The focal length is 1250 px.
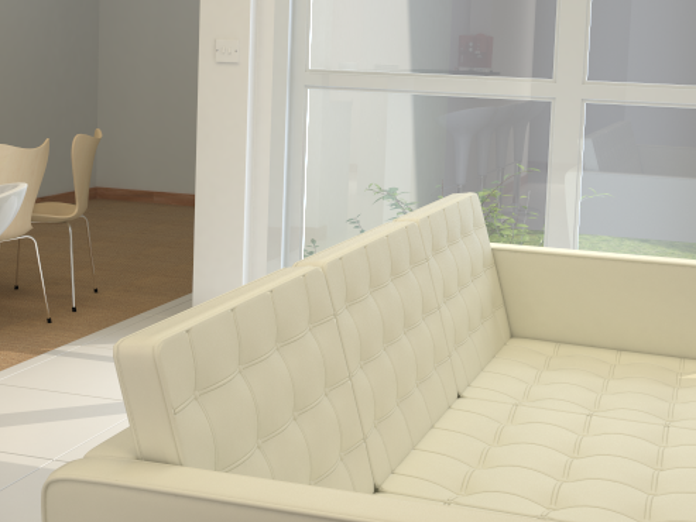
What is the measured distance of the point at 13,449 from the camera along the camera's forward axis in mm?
4251

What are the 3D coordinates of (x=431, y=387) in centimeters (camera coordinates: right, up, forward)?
(21, -32, 320)

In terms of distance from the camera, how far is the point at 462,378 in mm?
3491

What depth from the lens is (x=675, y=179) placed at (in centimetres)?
540

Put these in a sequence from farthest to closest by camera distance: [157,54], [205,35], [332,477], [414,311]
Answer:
[157,54] > [205,35] > [414,311] > [332,477]

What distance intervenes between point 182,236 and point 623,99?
430cm

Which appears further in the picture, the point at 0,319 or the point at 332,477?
the point at 0,319

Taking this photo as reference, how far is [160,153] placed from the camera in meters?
10.6

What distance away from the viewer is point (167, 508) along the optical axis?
1.83 m

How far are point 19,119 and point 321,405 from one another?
7.65m

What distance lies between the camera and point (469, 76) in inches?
221

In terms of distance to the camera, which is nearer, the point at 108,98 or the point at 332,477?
the point at 332,477

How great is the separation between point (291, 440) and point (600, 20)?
358 cm

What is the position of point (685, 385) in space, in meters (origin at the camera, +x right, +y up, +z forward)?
(1.00, -0.37, 3.72)

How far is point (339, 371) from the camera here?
103 inches

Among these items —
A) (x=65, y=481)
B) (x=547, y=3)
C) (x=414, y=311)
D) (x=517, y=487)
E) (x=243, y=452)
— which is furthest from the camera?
(x=547, y=3)

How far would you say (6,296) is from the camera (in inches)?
263

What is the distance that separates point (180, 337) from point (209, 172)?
13.0 ft

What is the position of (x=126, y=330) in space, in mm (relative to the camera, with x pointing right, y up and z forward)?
(-1054, -329, 5993)

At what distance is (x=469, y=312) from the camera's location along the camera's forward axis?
3.71 meters

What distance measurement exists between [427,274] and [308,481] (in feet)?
3.58

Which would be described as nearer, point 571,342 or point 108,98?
point 571,342

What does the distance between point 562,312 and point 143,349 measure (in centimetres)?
239
